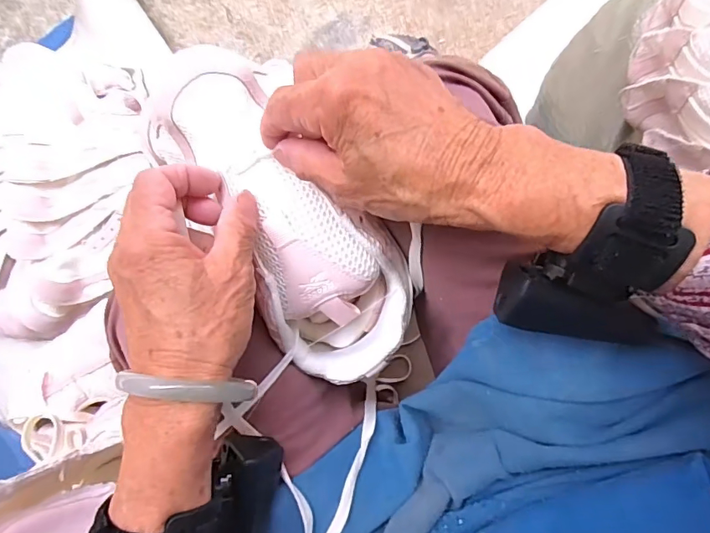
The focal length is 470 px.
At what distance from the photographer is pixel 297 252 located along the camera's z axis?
268 mm

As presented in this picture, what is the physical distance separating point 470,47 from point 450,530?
659mm

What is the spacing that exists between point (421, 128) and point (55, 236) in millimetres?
568

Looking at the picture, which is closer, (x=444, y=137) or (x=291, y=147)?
(x=444, y=137)

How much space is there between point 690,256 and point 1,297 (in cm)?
77.4

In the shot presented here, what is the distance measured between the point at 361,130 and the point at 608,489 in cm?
22.0

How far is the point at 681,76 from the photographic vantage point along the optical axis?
0.324 m

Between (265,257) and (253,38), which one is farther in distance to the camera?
(253,38)

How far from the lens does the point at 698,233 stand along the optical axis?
18.3cm

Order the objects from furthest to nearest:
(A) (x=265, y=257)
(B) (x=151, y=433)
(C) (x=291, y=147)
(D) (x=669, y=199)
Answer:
(A) (x=265, y=257) > (C) (x=291, y=147) > (B) (x=151, y=433) > (D) (x=669, y=199)

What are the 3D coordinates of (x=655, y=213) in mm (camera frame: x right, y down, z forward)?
(114, -20, 179)

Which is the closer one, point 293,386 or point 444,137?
point 444,137

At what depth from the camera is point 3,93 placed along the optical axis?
0.675m

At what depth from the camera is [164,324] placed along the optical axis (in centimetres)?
20.8

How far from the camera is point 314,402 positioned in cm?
30.9

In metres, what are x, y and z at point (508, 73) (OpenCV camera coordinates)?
(0.221, -0.278, 0.679)

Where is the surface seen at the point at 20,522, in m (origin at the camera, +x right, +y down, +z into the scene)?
(-0.193, 0.148, 0.266)

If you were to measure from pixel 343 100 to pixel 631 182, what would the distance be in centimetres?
12.2

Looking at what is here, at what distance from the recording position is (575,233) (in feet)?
0.632

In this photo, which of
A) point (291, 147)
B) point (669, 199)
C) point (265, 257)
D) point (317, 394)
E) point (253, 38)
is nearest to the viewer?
point (669, 199)

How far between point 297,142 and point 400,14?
588 millimetres

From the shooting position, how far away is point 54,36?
0.711 meters

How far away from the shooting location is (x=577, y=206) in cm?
18.9
